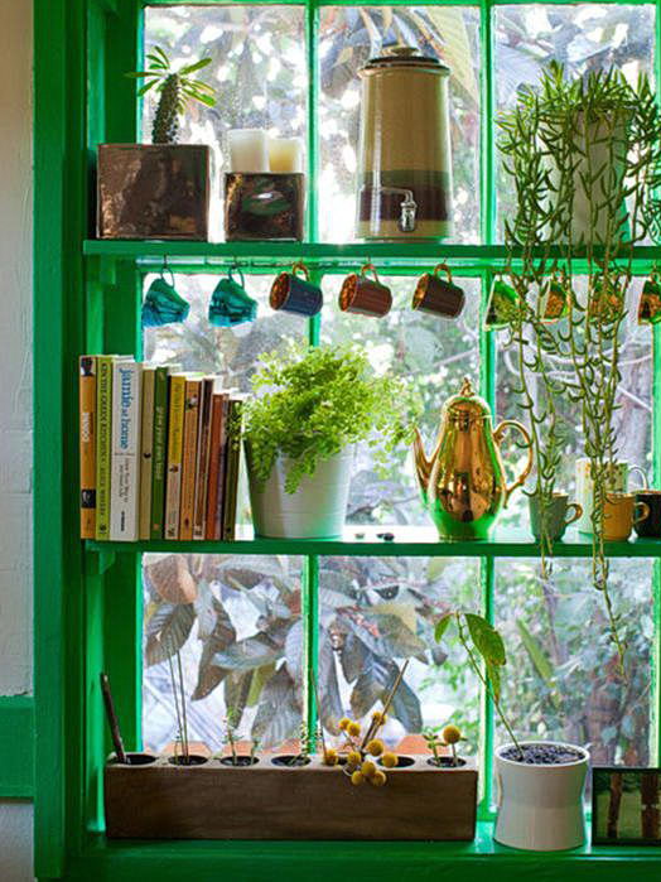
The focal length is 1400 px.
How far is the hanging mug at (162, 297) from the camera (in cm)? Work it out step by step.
Endpoints: (162, 273), (162, 326)
Physical size ≈ 8.1 cm
Apparent size = 326 - 273 = 53 px
Depth = focal length * physical size / apparent size = 1400 * 8.1 / 53 = 214.0 cm
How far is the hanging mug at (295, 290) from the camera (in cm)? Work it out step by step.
Endpoints: (268, 294), (322, 294)
Physical size ≈ 8.0 cm
Apparent size = 322 - 268 = 54 px
Depth = focal length * physical size / apparent size = 1400 * 8.0 / 54 = 207.4 cm
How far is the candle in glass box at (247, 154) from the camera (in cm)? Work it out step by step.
Endpoints: (247, 129), (247, 174)
Physical size ≈ 6.6 cm
Apparent size = 174 - 129 = 45 px
Depth = focal length * physical size / apparent size = 1400 * 6.6 / 45 = 205.3 cm
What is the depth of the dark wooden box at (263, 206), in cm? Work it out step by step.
Endpoints: (224, 206), (304, 206)
Physical size ≈ 11.5 cm
Apparent size = 304 - 224 = 80 px
Depth = focal length * physical size / apparent size = 1400 * 11.5 / 80 = 201.2 cm
